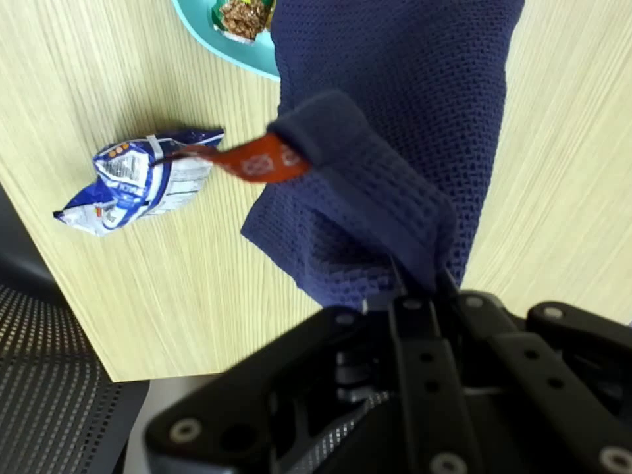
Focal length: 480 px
**Tell me how much more distant the surface at (x=235, y=303) is than the surface at (x=623, y=404).**
About 22.9 inches.

**is the surface at (x=178, y=278) behind the surface at (x=106, y=428) depth-wise
Reply YES or NO.**
NO.

**How long would a straight line from the surface at (x=351, y=170) to the surface at (x=120, y=424) be?**
About 36.1 inches.

**The surface at (x=120, y=424) — depth?**
About 35.6 inches.

